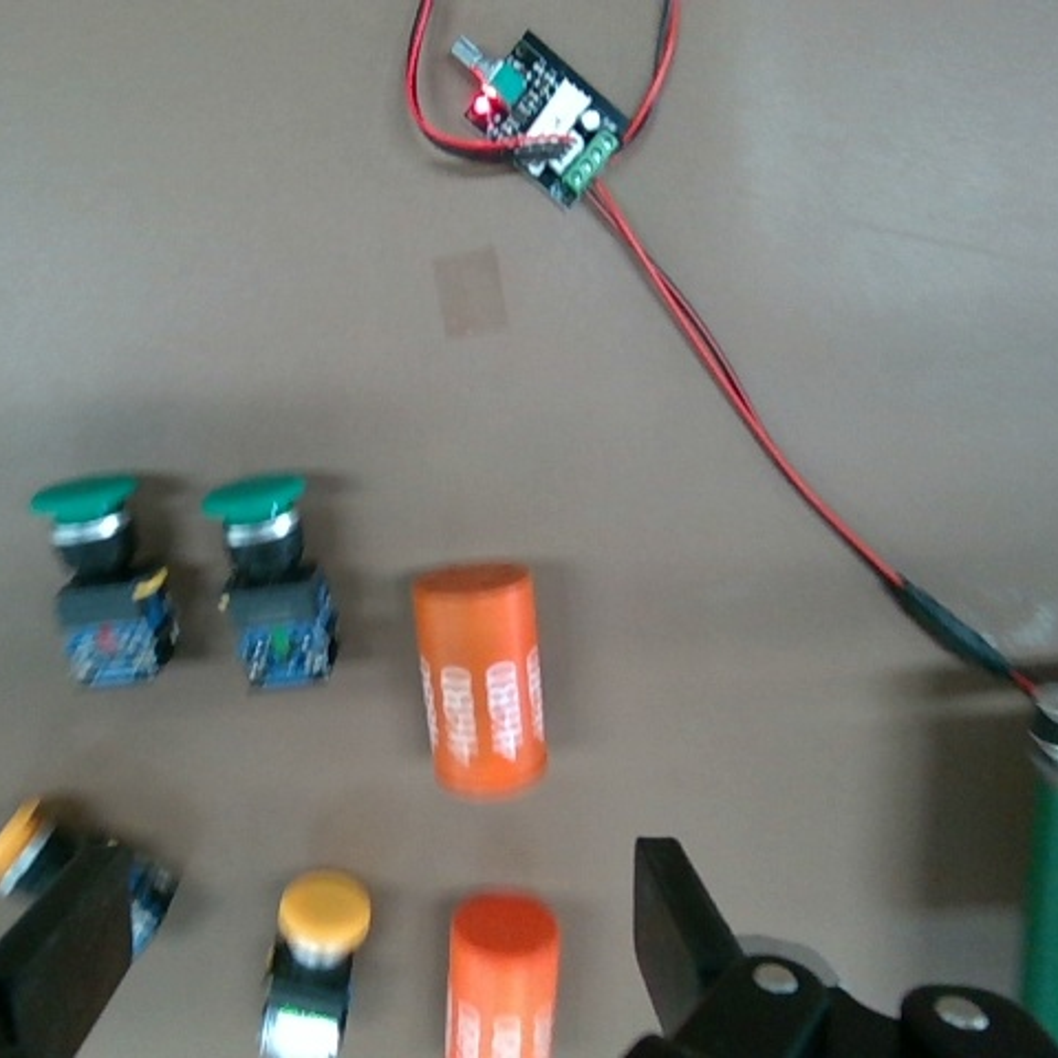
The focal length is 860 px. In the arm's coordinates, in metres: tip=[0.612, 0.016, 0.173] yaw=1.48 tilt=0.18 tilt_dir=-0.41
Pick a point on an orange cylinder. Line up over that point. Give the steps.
Orange cylinder: pixel (474, 611)
Where the gripper would land: (434, 604)
Error right in the image ≈ 0.014 m
Error up in the image ≈ -0.002 m
Image right, in the arm's axes = (cos(yaw), sin(yaw)) = (cos(1.48), sin(1.48)) = (0.091, 0.996)
Image up, in the arm's axes = (-sin(yaw), cos(yaw)) = (-0.996, 0.091)
Move = error right × image right + error up × image up = 0.014 × (0.091, 0.996) + (-0.002) × (-0.996, 0.091) = (0.003, 0.014) m
New position = tip + move = (0.612, 0.016) + (0.003, 0.014) = (0.615, 0.030) m
Distance to move = √(0.003² + 0.014²) = 0.014 m
Lined up to begin with (within 0.02 m)? 0.014 < 0.02, so yes
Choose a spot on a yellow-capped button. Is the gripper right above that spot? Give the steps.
Yellow-capped button: pixel (325, 913)
Where the gripper would land: (434, 604)
Error right in the image ≈ -0.051 m
Error up in the image ≈ -0.144 m
Image right, in the arm's axes = (cos(yaw), sin(yaw)) = (cos(1.48), sin(1.48)) = (0.091, 0.996)
Image up, in the arm's axes = (-sin(yaw), cos(yaw)) = (-0.996, 0.091)
Move = error right × image right + error up × image up = -0.051 × (0.091, 0.996) + (-0.144) × (-0.996, 0.091) = (0.139, -0.064) m
New position = tip + move = (0.612, 0.016) + (0.139, -0.064) = (0.751, -0.048) m
Distance to move = √(0.139² + (-0.064)²) = 0.153 m
Lined up (within 0.02 m)? 0.153 ≥ 0.02, so no
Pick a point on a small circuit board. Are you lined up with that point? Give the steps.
Small circuit board: pixel (534, 98)
Where the gripper would land: (434, 604)
Error right in the image ≈ 0.037 m
Error up in the image ≈ 0.172 m
Image right, in the arm's axes = (cos(yaw), sin(yaw)) = (cos(1.48), sin(1.48)) = (0.091, 0.996)
Image up, in the arm's axes = (-sin(yaw), cos(yaw)) = (-0.996, 0.091)
Move = error right × image right + error up × image up = 0.037 × (0.091, 0.996) + 0.172 × (-0.996, 0.091) = (-0.168, 0.053) m
New position = tip + move = (0.612, 0.016) + (-0.168, 0.053) = (0.444, 0.069) m
Distance to move = √((-0.168)² + 0.053²) = 0.176 m
Lined up (within 0.02 m)? 0.176 ≥ 0.02, so no
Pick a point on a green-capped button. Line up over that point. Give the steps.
Green-capped button: pixel (250, 501)
Where the gripper would land: (434, 604)
Error right in the image ≈ -0.067 m
Error up in the image ≈ 0.037 m
Image right, in the arm's axes = (cos(yaw), sin(yaw)) = (cos(1.48), sin(1.48)) = (0.091, 0.996)
Image up, in the arm's axes = (-sin(yaw), cos(yaw)) = (-0.996, 0.091)
Move = error right × image right + error up × image up = -0.067 × (0.091, 0.996) + 0.037 × (-0.996, 0.091) = (-0.043, -0.063) m
New position = tip + move = (0.612, 0.016) + (-0.043, -0.063) = (0.569, -0.047) m
Distance to move = √((-0.043)² + (-0.063)²) = 0.076 m
Lined up to begin with (within 0.02 m)? 0.076 ≥ 0.02, so no
